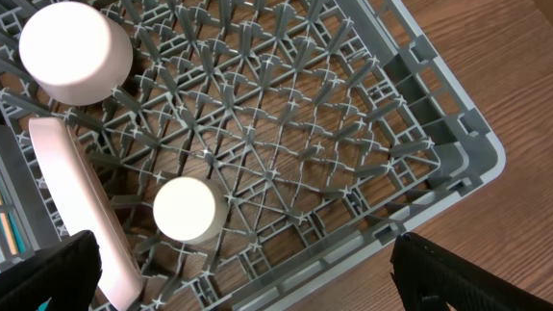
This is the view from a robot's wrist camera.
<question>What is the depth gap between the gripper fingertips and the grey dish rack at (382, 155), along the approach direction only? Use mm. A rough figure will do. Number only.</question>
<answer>290</answer>
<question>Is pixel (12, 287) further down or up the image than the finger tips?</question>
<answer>down</answer>
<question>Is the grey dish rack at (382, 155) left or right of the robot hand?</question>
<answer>right</answer>
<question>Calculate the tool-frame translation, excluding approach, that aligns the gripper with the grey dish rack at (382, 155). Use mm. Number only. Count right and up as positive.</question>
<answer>176, -121</answer>
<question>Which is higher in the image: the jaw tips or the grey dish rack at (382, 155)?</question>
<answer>the grey dish rack at (382, 155)</answer>
